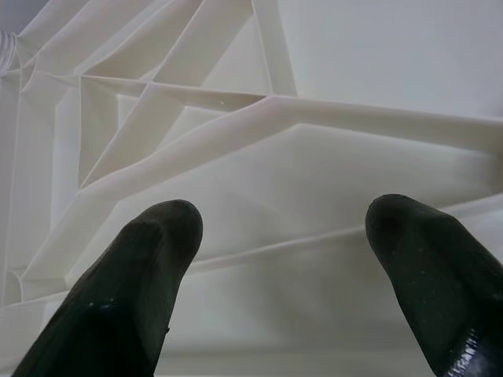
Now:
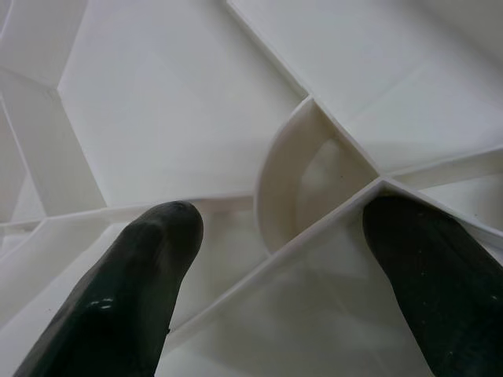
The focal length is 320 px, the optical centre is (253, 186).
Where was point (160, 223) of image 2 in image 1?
on the gripper
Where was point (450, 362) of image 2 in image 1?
on the gripper
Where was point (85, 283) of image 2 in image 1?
on the gripper
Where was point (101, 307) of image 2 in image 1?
on the gripper
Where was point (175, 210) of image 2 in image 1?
on the gripper
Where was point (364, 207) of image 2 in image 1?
on the gripper
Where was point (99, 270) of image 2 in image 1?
on the gripper
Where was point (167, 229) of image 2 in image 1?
on the gripper
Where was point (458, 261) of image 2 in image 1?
on the gripper
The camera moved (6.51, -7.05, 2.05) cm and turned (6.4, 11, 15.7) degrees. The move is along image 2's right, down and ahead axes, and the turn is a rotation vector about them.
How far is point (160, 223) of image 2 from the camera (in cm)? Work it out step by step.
In image 1: it moves with the camera, so can't triangulate
Estimated depth ≈ 7.7 cm
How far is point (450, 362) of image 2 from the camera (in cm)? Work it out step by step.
In image 1: it moves with the camera, so can't triangulate
Estimated depth ≈ 6.1 cm
